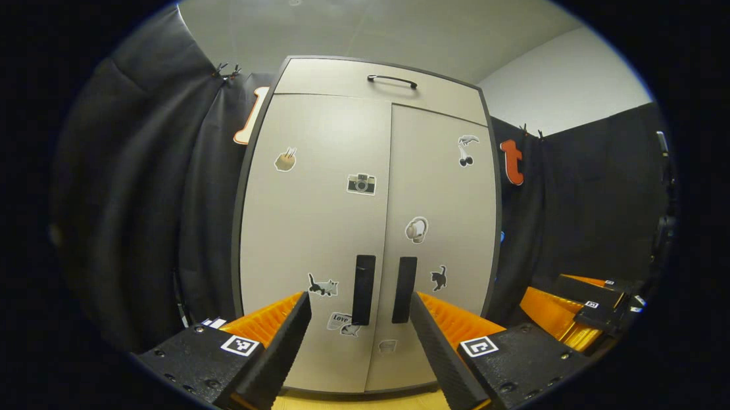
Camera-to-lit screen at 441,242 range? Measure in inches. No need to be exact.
Not found.

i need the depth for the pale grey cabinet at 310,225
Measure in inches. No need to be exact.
12

